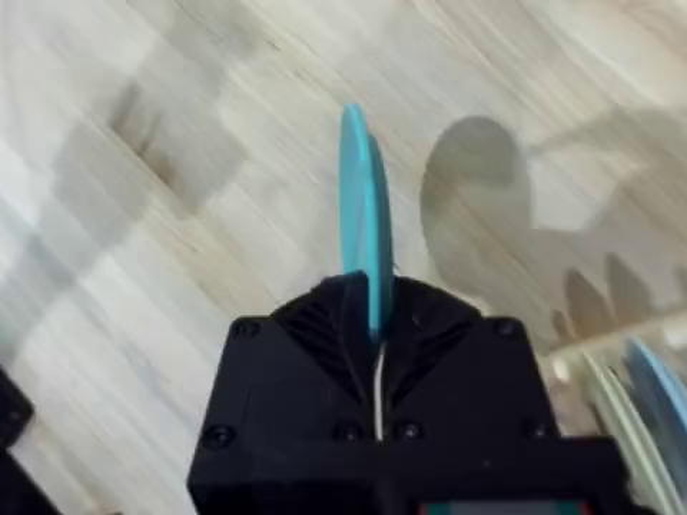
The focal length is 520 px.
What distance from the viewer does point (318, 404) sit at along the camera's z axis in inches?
4.74

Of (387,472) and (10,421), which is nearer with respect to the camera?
(387,472)

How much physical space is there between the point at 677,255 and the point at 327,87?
253mm

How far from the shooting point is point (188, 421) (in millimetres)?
477

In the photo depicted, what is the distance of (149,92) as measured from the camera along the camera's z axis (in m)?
0.432

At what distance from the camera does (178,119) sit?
0.426m

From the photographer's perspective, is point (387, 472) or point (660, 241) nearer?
point (387, 472)

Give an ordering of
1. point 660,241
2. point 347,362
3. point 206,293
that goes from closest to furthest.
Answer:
1. point 347,362
2. point 660,241
3. point 206,293

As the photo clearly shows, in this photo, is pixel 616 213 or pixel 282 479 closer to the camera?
pixel 282 479

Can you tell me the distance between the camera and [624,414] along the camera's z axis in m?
0.267

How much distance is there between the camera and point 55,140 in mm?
480

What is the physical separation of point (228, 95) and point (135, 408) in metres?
0.300

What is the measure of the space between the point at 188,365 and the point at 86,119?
230 mm

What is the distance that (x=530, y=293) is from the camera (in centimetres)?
34.3

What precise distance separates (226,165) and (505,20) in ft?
0.747

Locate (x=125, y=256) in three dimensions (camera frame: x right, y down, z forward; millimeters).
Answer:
(-191, -1, 472)

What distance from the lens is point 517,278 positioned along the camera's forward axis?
344 mm

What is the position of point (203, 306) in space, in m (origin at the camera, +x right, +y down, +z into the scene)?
(-0.117, 0.041, 0.448)

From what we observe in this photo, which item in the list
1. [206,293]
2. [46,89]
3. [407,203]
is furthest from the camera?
[46,89]

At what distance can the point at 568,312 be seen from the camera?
13.21 inches

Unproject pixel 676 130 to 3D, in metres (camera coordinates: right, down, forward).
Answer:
(0.194, -0.074, 0.293)

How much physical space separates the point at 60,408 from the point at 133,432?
90mm

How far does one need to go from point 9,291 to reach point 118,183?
183mm
